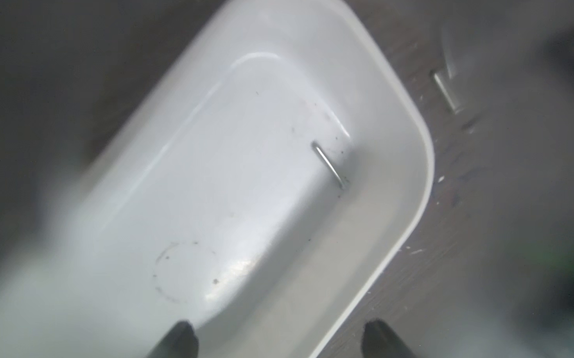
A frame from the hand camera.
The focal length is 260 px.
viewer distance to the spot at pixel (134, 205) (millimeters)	170
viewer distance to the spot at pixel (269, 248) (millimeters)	210
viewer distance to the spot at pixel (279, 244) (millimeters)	213
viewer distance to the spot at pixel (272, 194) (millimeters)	203
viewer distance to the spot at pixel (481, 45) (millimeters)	258
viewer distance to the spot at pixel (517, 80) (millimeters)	283
